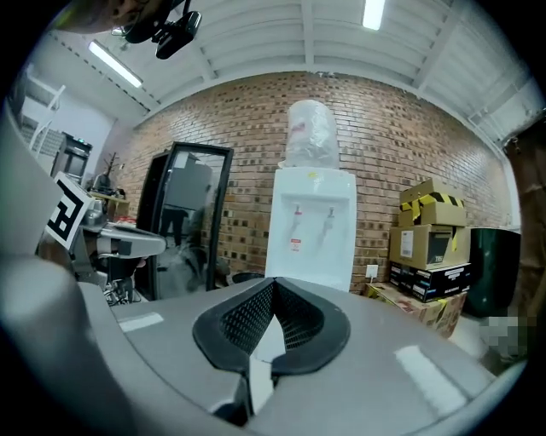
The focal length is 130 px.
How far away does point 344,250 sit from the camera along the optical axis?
0.396m

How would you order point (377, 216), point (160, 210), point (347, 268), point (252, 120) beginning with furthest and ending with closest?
point (252, 120) > point (377, 216) > point (160, 210) > point (347, 268)

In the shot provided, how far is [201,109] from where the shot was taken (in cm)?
119.4

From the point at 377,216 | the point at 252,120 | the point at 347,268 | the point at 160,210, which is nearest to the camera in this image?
the point at 347,268

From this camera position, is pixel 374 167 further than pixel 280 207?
Yes

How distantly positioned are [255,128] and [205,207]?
82.9 cm

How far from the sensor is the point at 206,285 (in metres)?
0.573

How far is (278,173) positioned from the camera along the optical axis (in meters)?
0.455

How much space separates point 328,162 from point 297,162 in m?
0.129

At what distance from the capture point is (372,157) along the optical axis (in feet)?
2.603

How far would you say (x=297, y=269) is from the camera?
0.430 metres

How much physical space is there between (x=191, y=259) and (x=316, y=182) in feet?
2.358

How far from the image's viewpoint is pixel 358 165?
31.77 inches

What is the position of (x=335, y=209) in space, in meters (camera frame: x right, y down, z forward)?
(0.209, -0.018, 0.416)

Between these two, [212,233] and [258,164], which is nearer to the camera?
[212,233]

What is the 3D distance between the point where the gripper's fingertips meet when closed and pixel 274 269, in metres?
0.341

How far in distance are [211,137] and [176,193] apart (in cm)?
80.4

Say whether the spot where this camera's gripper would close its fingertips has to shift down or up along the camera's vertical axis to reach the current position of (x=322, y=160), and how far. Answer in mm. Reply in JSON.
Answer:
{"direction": "up", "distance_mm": 274}

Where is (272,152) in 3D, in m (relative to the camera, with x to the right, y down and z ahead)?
(-0.017, -0.483, 0.933)

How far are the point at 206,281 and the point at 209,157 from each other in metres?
0.680

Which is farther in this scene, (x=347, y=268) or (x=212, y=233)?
(x=212, y=233)

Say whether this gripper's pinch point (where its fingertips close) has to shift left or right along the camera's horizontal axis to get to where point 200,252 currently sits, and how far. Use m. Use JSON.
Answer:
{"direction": "left", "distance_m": 0.384}

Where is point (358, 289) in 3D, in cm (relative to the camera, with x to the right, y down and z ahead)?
(56.7, 51.1, 70.1)

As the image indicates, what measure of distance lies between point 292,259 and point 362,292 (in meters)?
0.693

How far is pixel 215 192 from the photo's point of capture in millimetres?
647

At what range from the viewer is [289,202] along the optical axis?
456 millimetres

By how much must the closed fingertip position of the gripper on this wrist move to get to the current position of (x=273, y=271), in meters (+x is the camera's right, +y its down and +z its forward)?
(0.003, 0.142, 0.310)
